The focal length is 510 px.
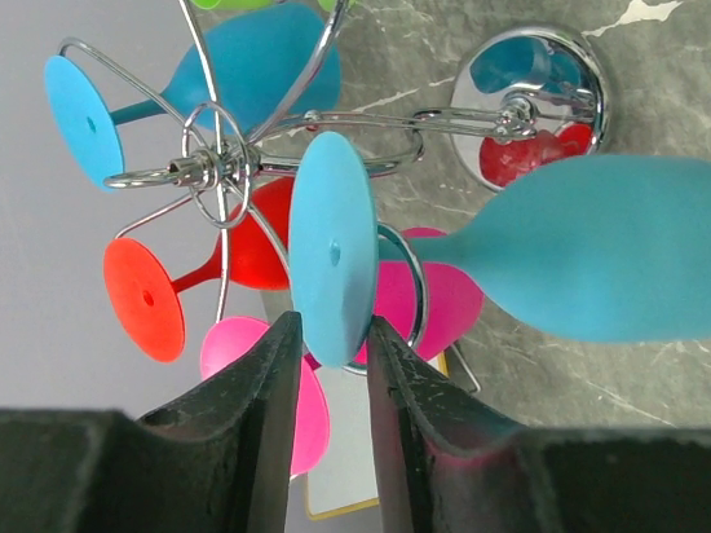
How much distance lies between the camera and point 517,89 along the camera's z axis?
423 millimetres

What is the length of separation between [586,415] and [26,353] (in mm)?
619

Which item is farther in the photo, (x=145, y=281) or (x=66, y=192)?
(x=66, y=192)

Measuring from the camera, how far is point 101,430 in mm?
34

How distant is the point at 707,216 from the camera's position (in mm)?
148

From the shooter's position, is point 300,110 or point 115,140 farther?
point 300,110

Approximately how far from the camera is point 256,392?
0.09m

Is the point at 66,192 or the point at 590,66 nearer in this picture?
the point at 590,66

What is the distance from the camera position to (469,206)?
51.1 centimetres

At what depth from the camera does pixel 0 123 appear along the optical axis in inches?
22.31

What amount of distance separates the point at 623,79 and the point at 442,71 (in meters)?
0.16

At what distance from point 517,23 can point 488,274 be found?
343mm

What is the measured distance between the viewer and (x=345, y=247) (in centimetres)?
15.0

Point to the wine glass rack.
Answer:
(531,114)

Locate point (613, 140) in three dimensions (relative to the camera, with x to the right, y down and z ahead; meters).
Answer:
(0.205, -0.100, 0.406)

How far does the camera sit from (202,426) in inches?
2.76

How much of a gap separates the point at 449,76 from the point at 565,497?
1.642 feet

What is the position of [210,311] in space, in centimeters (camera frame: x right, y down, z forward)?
(-21.9, 6.7, 75.6)
